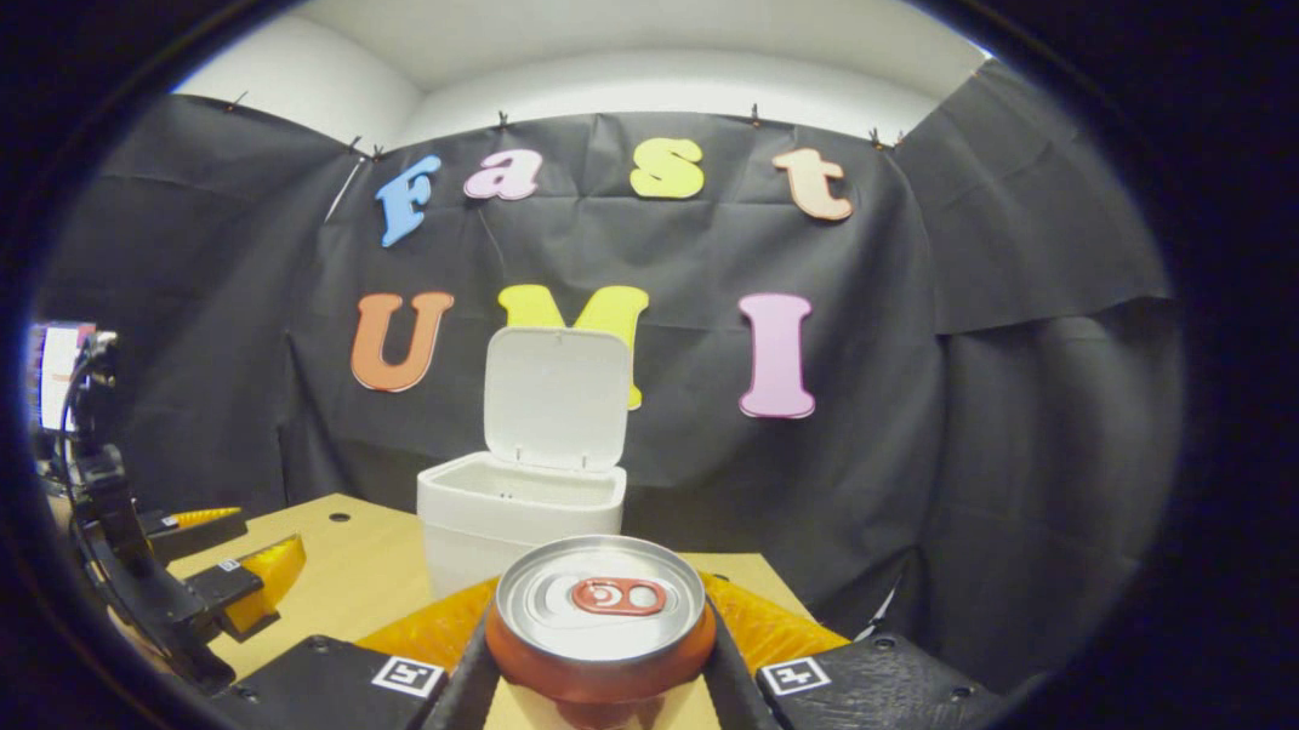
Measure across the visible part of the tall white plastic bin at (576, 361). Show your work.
Physical span: about 21.1 cm
Edges: (453, 460), (621, 468)
Span in pixels = sqrt((621 - 453)^2 + (468 - 460)^2) = 168 px
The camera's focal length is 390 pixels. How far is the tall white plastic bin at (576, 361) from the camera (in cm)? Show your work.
Distance = focal length * physical span / span in pixels = 390 * 21.1 / 168 = 49.0 cm
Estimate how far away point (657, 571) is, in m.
0.106
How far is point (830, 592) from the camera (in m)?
0.716
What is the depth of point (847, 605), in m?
0.707
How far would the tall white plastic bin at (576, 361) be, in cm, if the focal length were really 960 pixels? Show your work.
Distance = focal length * physical span / span in pixels = 960 * 21.1 / 168 = 120.6 cm
